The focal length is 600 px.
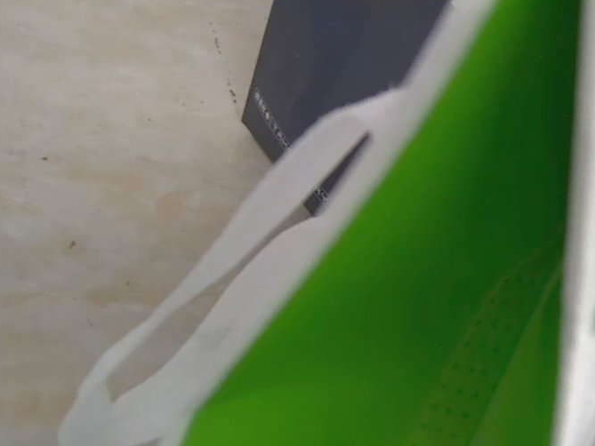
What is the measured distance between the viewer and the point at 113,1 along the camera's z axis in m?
0.456

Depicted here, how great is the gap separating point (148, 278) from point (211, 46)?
18.4 centimetres

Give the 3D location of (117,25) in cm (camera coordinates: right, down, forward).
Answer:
(-9.8, -11.2, 44.0)

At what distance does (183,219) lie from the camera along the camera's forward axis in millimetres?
352

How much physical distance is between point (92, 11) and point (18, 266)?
0.186 meters

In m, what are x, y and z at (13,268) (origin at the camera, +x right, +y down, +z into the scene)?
(-0.109, 0.019, 0.316)

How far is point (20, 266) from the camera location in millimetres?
316

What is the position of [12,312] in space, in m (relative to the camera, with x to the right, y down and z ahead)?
(-0.105, 0.035, 0.303)

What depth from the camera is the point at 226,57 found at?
17.62 inches

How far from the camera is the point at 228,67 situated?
0.443 metres

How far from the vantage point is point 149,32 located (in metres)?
0.445

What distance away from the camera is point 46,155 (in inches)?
14.12

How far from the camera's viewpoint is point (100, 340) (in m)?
0.300

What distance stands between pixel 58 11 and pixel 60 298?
0.195 metres

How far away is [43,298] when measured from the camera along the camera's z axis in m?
0.309
